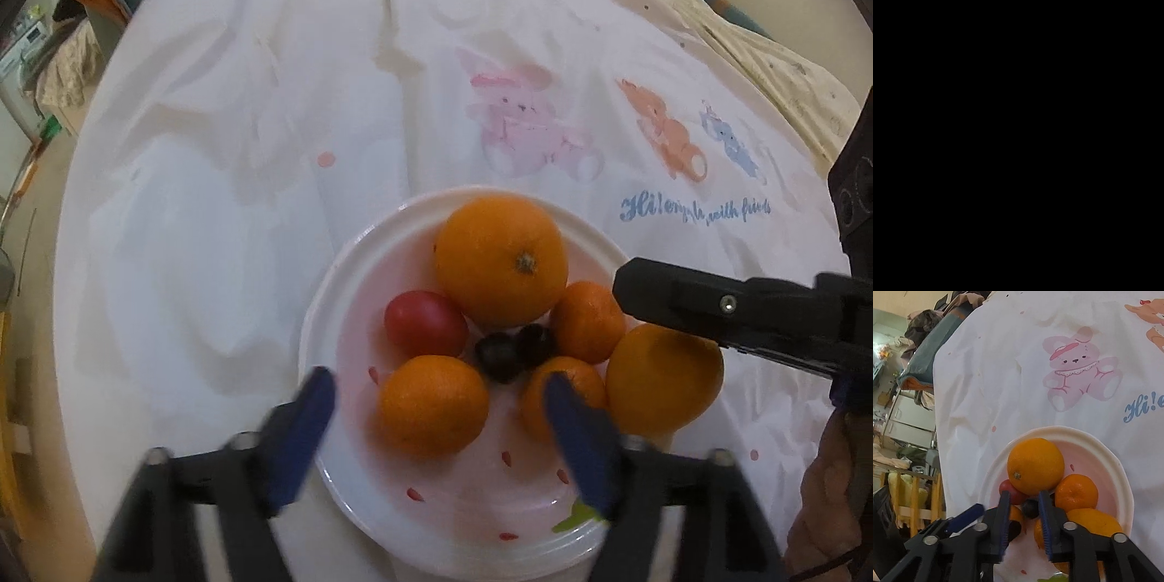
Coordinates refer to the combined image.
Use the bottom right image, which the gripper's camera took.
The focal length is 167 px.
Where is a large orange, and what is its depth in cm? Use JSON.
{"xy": [1035, 466], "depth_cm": 15.7}
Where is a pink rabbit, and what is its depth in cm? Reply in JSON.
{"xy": [1080, 366], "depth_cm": 19.1}
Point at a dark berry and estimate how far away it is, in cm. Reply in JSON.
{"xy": [1030, 508], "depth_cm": 18.4}
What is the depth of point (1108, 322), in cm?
15.4
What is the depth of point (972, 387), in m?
0.350
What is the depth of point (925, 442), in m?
2.134
